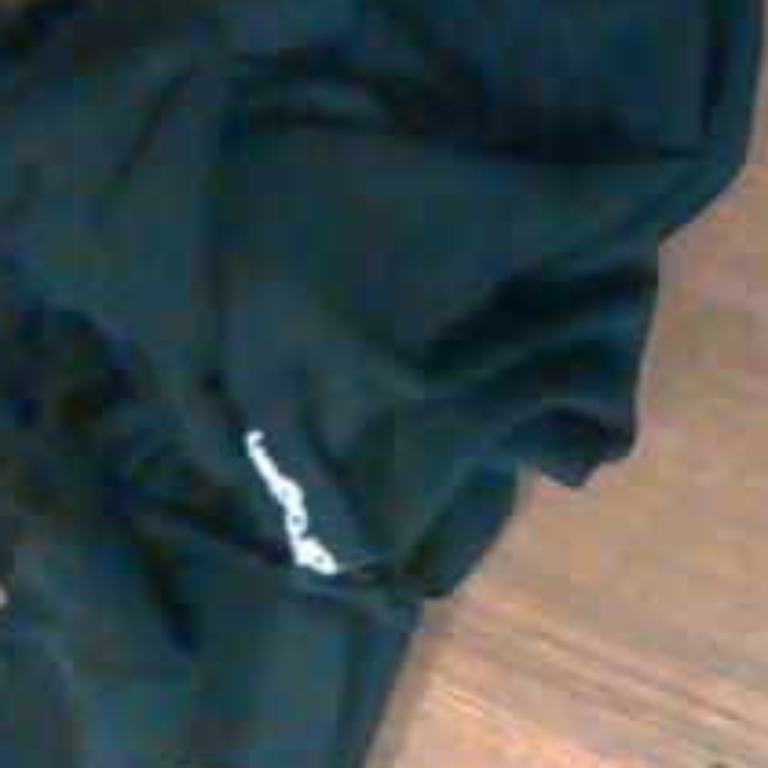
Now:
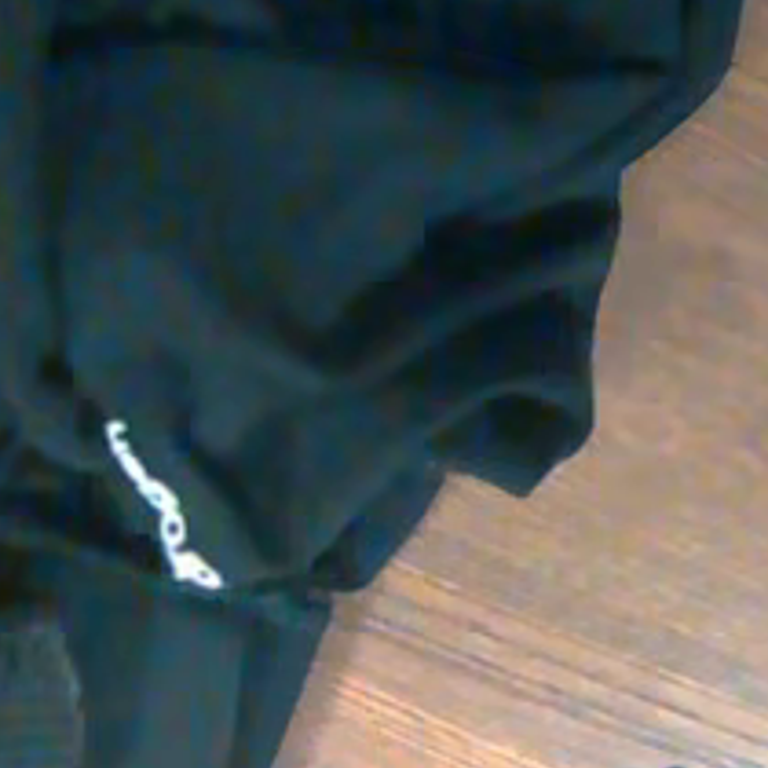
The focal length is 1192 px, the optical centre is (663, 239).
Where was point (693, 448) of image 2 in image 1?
[725, 478]
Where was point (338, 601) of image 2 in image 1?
[426, 607]
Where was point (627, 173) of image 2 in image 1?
[663, 247]
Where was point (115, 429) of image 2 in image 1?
[254, 437]
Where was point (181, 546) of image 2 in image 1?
[303, 534]
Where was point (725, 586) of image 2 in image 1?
[758, 600]
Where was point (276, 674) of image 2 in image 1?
[373, 665]
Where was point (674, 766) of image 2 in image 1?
[718, 763]
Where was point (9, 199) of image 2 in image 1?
[189, 240]
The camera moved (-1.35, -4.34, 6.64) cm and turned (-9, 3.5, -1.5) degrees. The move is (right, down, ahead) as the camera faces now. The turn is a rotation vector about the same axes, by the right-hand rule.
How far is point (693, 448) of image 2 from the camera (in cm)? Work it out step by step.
Same point in image 1: (725, 478)
Lens distortion: small
Corrected for the turn = (725, 478) rotated by (9, -3.5, 1.5) degrees = (648, 288)
Disparity in y = 288 − 448 = -160 px
Pixels from centre = 288 − 239 = 49 px
Depth = (focal length × move down − pixels from centre × move ahead) ÷ disparity = (1192 × (-4.34) − 49 × 6.64) ÷ (-160) = (-5173.28 − 325.36) ÷ (-160) = -5498.64 ÷ (-160) = 34.4 cm
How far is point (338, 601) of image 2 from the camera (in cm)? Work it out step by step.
Same point in image 1: (426, 607)
Lens distortion: small
Corrected for the turn = (426, 607) rotated by (9, -3.5, 1.5) degrees = (352, 406)
Disparity in y = 406 − 601 = -195 px
Pixels from centre = 406 − 239 = 167 px
Depth = (focal length × move down − pixels from centre × move ahead) ÷ disparity = (1192 × (-4.34) − 167 × 6.64) ÷ (-195) = (-5173.28 − 1108.88) ÷ (-195) = -6282.16 ÷ (-195) = 32.2 cm
